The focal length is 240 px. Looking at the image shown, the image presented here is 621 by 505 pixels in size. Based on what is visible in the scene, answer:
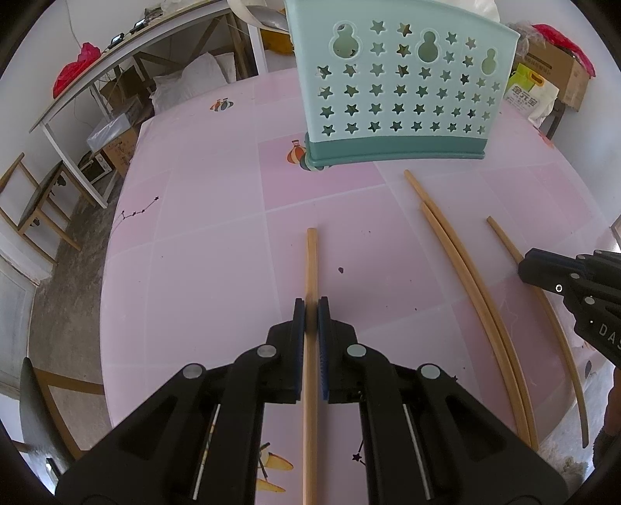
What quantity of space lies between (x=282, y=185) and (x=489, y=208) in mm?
177

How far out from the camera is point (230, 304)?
140 millimetres

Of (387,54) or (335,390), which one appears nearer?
(335,390)

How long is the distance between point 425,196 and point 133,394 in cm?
26.0

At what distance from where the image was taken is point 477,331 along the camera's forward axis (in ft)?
0.369

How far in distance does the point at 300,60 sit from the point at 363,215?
4.60 inches

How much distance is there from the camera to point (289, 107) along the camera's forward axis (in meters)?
0.269

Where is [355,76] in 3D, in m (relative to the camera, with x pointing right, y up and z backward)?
(0.030, 0.117, -0.132)

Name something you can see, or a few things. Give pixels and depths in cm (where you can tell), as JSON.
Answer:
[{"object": "cardboard box", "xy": [555, 66]}, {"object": "mint-green utensil holder", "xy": [400, 97], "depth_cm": 14.6}, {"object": "pink patterned tablecloth", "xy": [202, 233], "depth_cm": 17.2}, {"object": "wooden chopstick", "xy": [311, 264], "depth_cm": 14.7}, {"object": "white bench", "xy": [117, 51]}]

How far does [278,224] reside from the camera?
0.168 meters

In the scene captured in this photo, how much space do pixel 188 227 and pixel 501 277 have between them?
0.798 ft

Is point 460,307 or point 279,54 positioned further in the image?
point 279,54

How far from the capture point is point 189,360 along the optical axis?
12.1 centimetres

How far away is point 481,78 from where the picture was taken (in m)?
0.119

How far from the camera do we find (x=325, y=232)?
0.527 feet

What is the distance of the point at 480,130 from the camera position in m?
0.166

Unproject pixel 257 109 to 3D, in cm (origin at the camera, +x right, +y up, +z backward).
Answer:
(-7.3, 18.5, -27.7)

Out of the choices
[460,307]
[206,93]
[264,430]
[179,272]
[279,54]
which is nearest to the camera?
[264,430]
